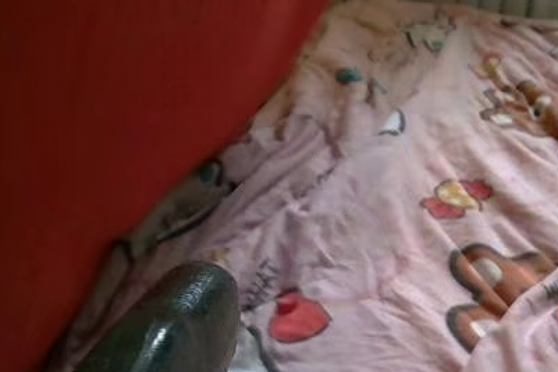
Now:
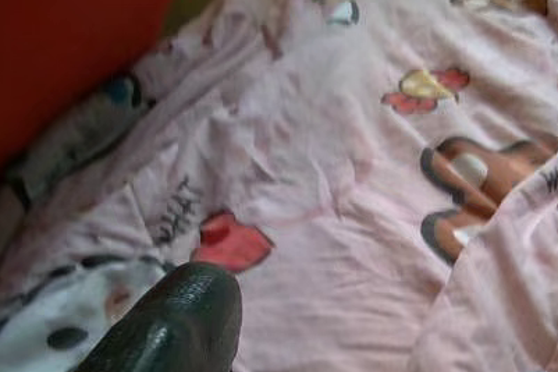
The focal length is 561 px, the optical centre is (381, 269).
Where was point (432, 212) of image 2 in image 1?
[455, 305]
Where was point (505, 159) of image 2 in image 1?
[516, 266]
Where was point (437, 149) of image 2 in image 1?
[462, 252]
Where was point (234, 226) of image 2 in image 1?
[301, 301]
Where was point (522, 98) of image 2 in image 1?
[533, 215]
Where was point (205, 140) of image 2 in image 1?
[282, 229]
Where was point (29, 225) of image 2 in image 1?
[134, 279]
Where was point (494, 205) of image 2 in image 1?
[505, 305]
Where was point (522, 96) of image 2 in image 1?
[534, 214]
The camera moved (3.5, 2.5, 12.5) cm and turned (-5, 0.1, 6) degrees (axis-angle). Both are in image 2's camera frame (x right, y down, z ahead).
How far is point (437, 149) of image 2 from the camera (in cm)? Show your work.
Match in image 1: (462, 252)
Lens distortion: small
Without the rotation = (462, 252) rotated by (5, -0.1, -6) degrees = (457, 194)
Shift in y = 194 - 149 = 45 px
Pixels from centre = 194 - 269 = -75 px
Depth = (focal length · move down - pixels from centre · move ahead) / shift = (561 · 2.5 - (-75) · 12.5) / 45 = (1402.5 - (-937.5)) / 45 = 2340 / 45 = 52.0 cm
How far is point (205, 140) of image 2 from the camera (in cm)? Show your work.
Match in image 1: (282, 229)
Lens distortion: small
Without the rotation = (282, 229) rotated by (5, -0.1, -6) degrees = (274, 190)
Shift in x = 274 - 205 = 69 px
Pixels from centre = 274 - 381 = -107 px
Depth = (focal length · move right - pixels from centre · move ahead) / shift = (561 · 3.5 - (-107) · 12.5) / 69 = (1963.5 - (-1337.5)) / 69 = 3301 / 69 = 47.8 cm
